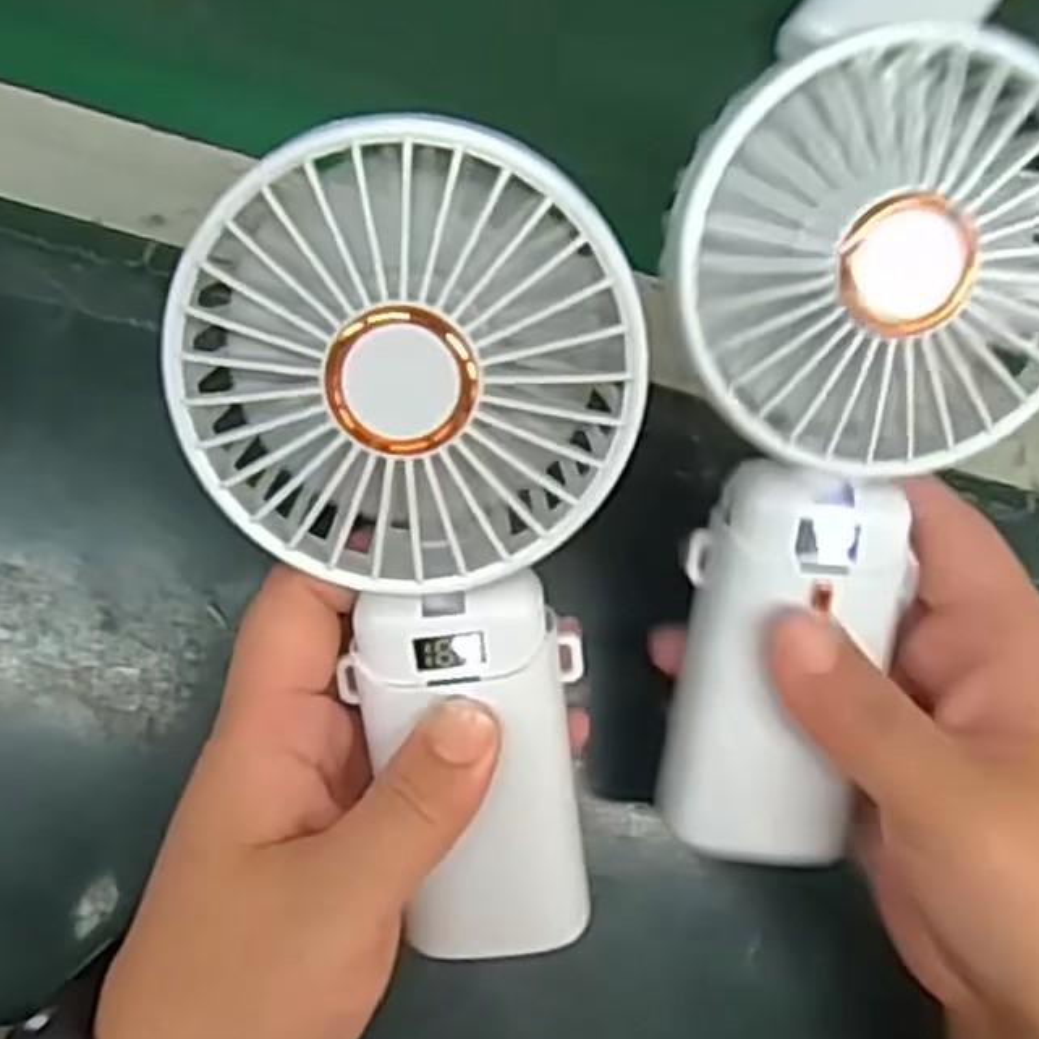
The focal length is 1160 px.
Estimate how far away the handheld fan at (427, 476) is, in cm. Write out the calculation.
Opposite edges: (235, 178), (586, 932)
Physical size ≈ 17.1 cm
Size in pixels = √((586 − 235)² + (932 − 178)²) = 832 px
Depth = focal length × physical size ÷ size in pixels = 1160 × 17.1 ÷ 832 = 23.8 cm
